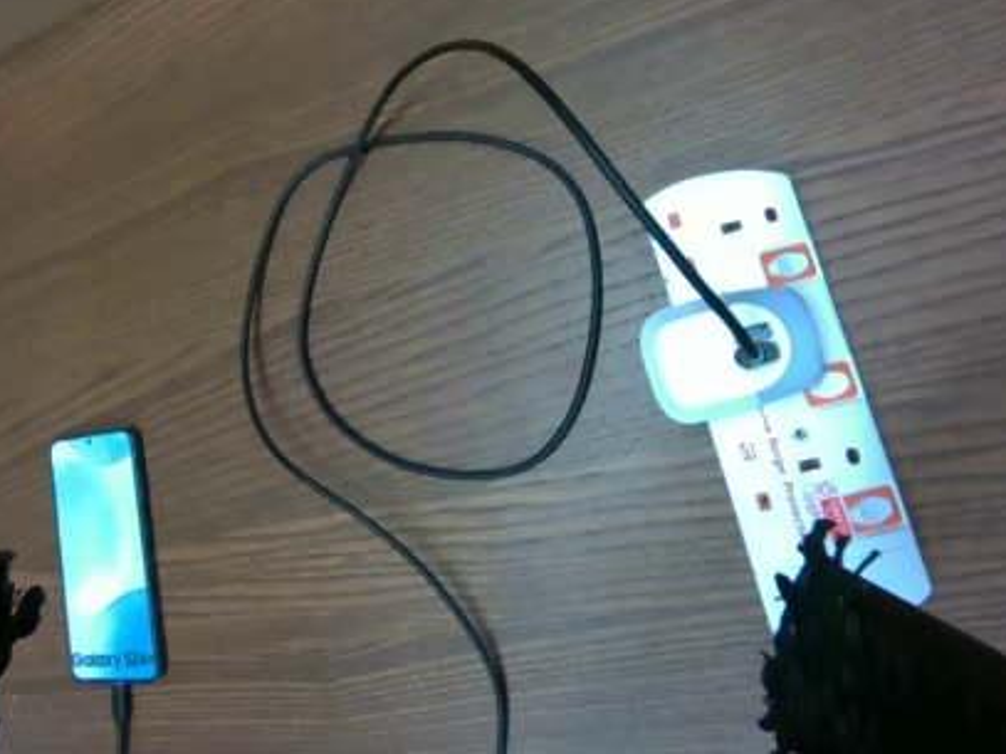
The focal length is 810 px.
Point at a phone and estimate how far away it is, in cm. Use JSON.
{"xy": [97, 458], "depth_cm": 52.9}
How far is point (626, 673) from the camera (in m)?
0.394
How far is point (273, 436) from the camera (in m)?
0.486
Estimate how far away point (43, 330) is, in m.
0.570
